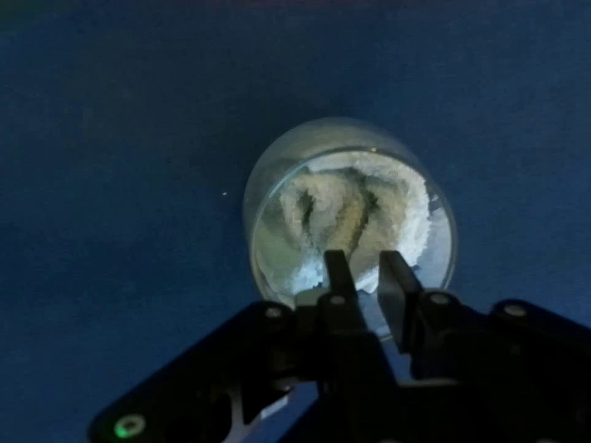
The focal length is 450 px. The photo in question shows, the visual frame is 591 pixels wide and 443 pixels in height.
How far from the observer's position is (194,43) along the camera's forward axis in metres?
0.237

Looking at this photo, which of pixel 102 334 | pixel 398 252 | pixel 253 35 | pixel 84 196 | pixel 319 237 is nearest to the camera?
pixel 398 252

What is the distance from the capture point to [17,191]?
26.1 centimetres

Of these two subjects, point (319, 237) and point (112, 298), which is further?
point (112, 298)

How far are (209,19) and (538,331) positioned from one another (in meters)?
0.207

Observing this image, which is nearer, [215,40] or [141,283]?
[215,40]

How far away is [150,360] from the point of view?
29.3 centimetres

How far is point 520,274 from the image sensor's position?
273 millimetres

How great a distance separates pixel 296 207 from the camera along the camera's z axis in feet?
0.603

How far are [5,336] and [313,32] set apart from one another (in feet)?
0.879

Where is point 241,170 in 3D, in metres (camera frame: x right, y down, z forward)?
(-0.031, -0.029, 0.257)

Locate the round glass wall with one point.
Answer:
[271,162]

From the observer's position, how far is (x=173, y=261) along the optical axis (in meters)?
0.273

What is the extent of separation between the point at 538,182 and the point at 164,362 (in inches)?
9.94

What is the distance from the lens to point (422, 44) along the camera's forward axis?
0.237m

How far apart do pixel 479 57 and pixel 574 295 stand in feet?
0.502

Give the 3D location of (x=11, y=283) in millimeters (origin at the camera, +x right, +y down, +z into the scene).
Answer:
(-178, 39, 278)

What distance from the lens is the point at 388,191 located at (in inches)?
6.80
